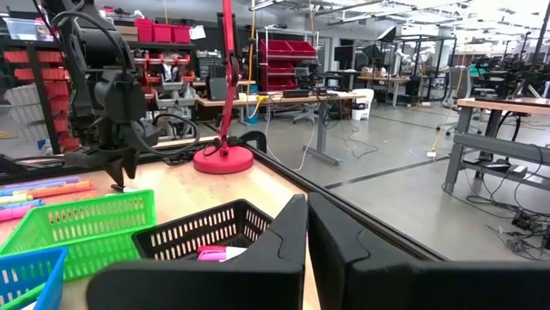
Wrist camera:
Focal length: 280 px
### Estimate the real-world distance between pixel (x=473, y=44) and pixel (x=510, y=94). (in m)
approximately 3.38m

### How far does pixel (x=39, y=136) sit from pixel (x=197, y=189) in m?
approximately 2.34m

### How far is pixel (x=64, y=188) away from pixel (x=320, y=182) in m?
approximately 2.20m

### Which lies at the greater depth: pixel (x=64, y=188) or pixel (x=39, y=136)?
pixel (x=39, y=136)

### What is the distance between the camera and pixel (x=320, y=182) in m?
approximately 2.56m

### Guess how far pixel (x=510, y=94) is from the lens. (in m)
approximately 2.12m

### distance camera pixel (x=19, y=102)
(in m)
approximately 2.03m

